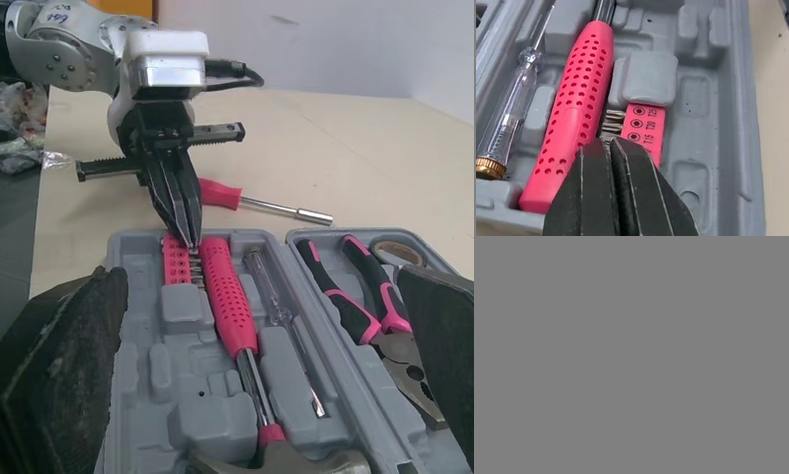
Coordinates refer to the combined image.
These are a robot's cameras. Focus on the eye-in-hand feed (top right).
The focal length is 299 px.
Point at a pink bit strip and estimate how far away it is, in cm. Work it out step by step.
Pixel: (644, 131)
Endpoints: (620, 132), (662, 137)
Apparent size = √((662 - 620)² + (137 - 132)²) = 42 px
Real size ≈ 1.6 cm
Depth = focal length · real size / apparent size = 299 · 1.6 / 42 = 11.4 cm
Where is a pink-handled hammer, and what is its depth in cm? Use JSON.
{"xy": [570, 114], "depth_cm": 11.9}
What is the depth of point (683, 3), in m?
0.167
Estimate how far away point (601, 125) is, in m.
0.128
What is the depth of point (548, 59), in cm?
15.0
